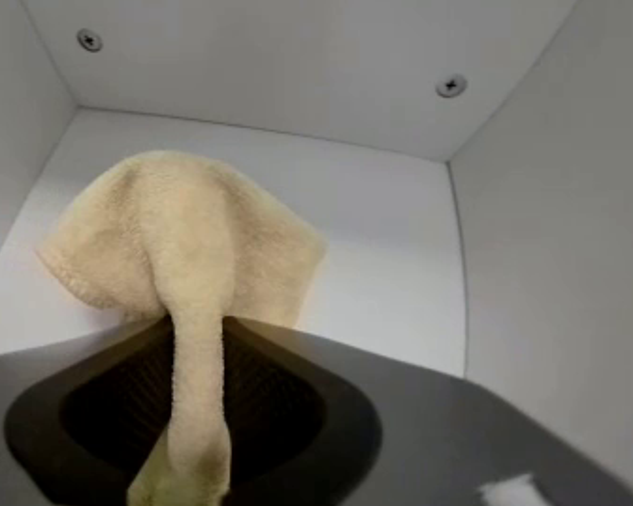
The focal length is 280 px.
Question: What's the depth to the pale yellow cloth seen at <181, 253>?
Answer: About 9.5 cm

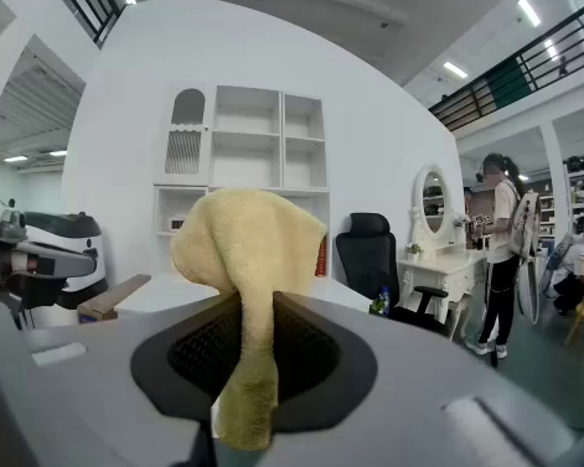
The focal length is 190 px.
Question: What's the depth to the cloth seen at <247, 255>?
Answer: About 10.6 cm

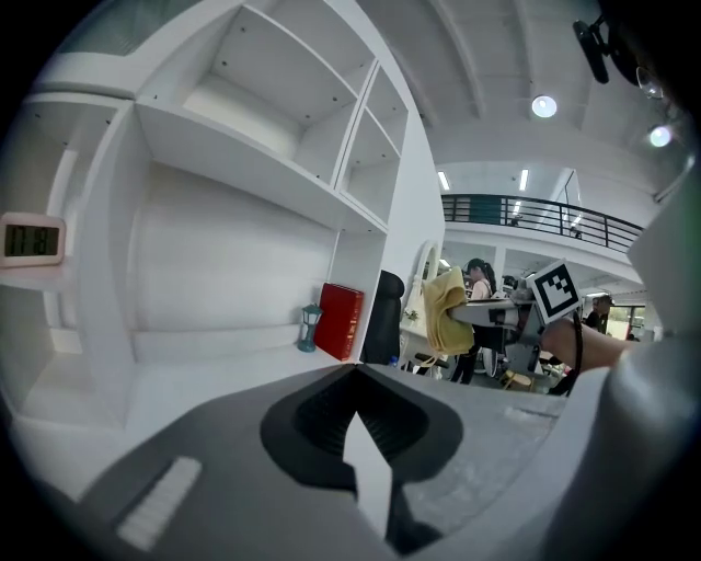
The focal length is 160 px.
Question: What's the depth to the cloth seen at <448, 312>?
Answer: About 24.8 cm

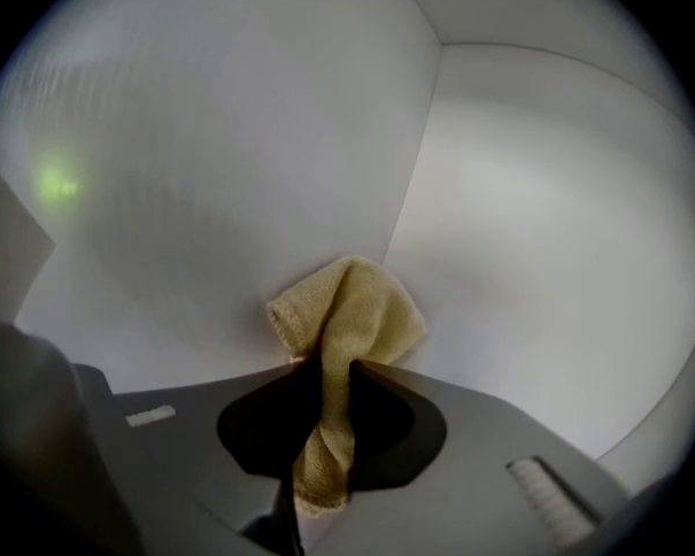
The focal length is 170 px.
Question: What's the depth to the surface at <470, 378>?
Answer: About 10.1 cm

